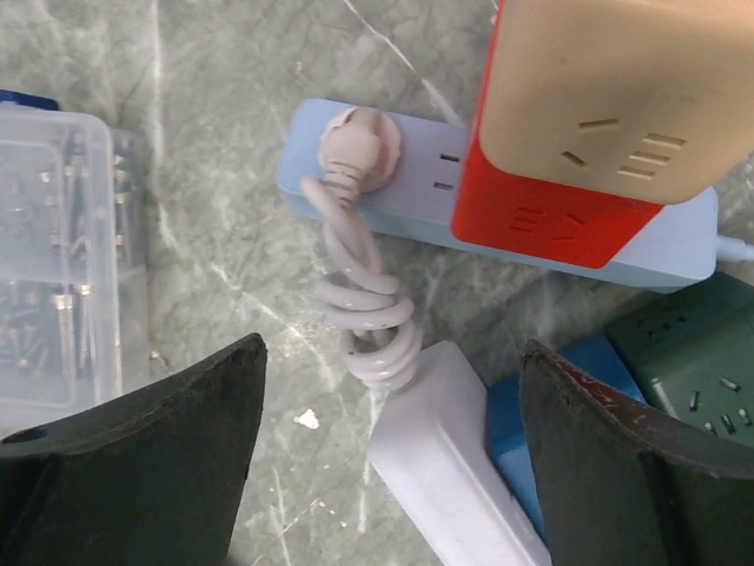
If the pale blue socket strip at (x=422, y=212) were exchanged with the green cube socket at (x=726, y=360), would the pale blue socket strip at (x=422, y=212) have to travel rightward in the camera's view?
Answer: yes
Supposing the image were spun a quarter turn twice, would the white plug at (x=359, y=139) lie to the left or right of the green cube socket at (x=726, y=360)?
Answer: right
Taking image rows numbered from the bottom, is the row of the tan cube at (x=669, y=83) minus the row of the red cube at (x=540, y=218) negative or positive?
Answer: positive
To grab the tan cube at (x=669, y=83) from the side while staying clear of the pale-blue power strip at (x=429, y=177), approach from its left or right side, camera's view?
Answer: right
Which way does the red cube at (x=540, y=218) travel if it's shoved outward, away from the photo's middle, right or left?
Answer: right
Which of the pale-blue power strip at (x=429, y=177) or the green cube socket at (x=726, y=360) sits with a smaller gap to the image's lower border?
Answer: the green cube socket
